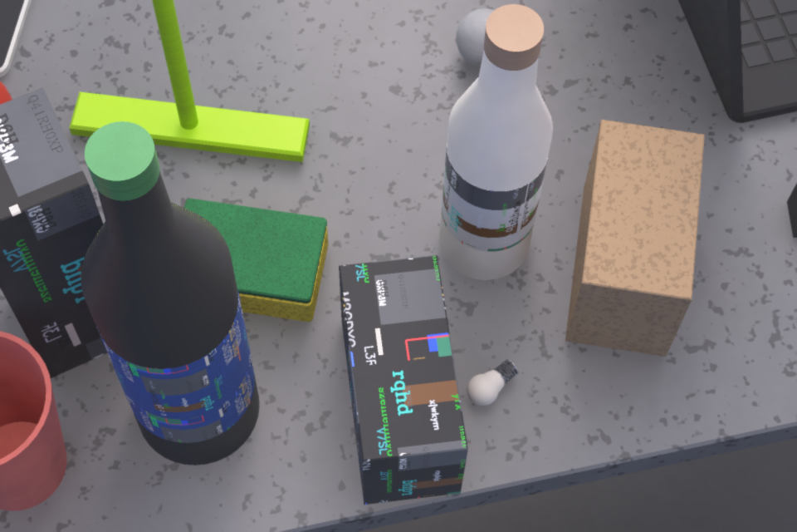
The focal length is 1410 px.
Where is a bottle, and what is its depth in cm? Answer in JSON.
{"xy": [496, 152], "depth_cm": 78.7}
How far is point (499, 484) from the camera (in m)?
0.855
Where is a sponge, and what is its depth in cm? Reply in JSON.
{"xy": [271, 256], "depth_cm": 88.6}
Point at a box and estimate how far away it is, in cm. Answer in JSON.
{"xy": [46, 233], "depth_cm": 74.5}
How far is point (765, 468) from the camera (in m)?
1.739
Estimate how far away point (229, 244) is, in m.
0.889
